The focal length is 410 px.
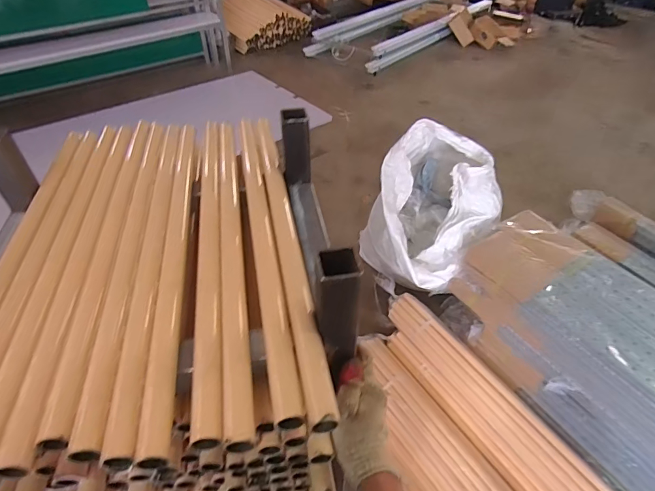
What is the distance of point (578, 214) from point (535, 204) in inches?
8.08

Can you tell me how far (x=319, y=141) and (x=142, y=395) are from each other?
2459 millimetres

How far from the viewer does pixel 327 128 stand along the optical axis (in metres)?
2.82

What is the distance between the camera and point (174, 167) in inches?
25.74

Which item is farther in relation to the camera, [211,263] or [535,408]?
[535,408]

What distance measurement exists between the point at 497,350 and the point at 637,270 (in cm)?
94.9

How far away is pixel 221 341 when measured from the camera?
1.394ft

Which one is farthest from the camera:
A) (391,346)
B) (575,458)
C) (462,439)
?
(391,346)

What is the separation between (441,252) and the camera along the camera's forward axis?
1.45 meters

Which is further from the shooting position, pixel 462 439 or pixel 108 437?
pixel 462 439

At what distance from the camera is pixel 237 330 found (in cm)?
43.5

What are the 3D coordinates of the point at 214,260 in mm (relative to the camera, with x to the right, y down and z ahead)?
(-141, 19, 511)

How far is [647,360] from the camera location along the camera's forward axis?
3.491 ft

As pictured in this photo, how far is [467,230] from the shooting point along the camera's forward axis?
4.644ft

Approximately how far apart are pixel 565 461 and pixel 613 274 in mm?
588

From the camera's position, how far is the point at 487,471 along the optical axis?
133.8 centimetres

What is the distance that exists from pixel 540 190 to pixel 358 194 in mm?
997

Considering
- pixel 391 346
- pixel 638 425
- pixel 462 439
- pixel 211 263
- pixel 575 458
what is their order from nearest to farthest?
pixel 211 263 < pixel 638 425 < pixel 575 458 < pixel 462 439 < pixel 391 346

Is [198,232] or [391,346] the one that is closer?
[198,232]

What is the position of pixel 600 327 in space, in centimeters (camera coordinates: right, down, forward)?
(75.0, 22.5, 112.5)

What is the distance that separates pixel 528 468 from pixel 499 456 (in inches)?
3.39

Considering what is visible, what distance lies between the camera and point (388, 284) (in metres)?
1.66

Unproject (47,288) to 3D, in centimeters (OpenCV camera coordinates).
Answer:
(-32.6, 5.0, 47.7)
